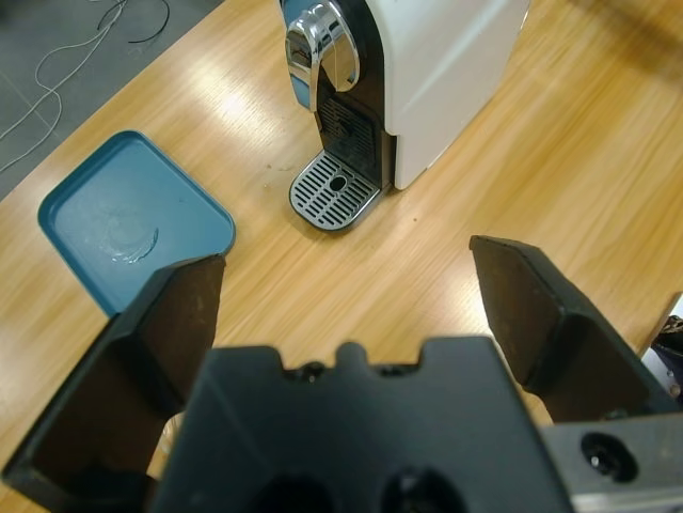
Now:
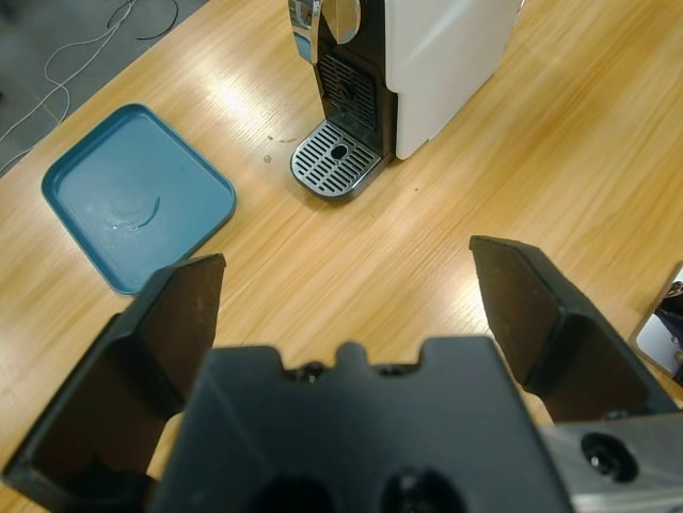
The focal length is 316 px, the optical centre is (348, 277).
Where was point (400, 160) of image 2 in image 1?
[399, 190]
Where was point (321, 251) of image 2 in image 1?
[322, 283]
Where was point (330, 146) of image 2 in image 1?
[328, 178]
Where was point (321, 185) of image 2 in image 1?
[321, 218]
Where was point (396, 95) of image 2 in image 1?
[395, 137]
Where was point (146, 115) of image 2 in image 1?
[142, 142]
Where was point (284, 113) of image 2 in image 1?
[282, 140]
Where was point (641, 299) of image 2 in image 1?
[638, 332]
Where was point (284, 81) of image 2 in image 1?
[281, 106]
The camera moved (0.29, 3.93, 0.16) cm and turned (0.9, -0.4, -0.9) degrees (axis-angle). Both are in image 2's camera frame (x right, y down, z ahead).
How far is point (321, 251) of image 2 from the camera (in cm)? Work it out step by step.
In image 1: (322, 283)
Lens distortion: small
Without the rotation = (322, 283) rotated by (-0.9, 0.4, 0.9) degrees = (324, 288)
Shift in y = 288 - 251 = 37 px
Pixels from centre = 288 - 277 = 11 px
Depth = (focal length · move down - pixels from centre · move ahead) / shift = (316 · 3.93 - 11 · 0.16) / 37 = (1241.88 - 1.76) / 37 = 1240.12 / 37 = 33.5 cm
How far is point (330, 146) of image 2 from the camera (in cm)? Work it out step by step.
In image 1: (328, 178)
Lens distortion: small
Without the rotation = (328, 178) rotated by (-0.9, 0.4, 0.9) degrees = (332, 183)
Shift in y = 183 - 146 = 37 px
Pixels from centre = 183 - 277 = -94 px
Depth = (focal length · move down - pixels from centre · move ahead) / shift = (316 · 3.93 - (-94) · 0.16) / 37 = (1241.88 - (-15.04)) / 37 = 1256.92 / 37 = 34.0 cm
